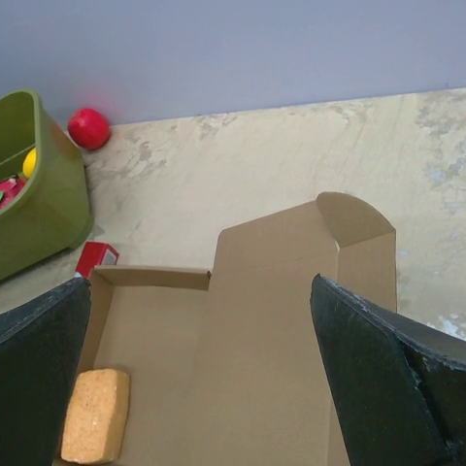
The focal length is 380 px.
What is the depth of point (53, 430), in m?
0.113
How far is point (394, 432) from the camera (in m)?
0.084
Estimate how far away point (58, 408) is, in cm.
11.7
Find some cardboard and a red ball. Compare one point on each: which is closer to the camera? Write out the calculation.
Cardboard: pixel (218, 351), depth ≈ 40.8 cm
Red ball: pixel (89, 128), depth ≈ 72.6 cm
Depths: 40.8 < 72.6
Closer to the camera: cardboard
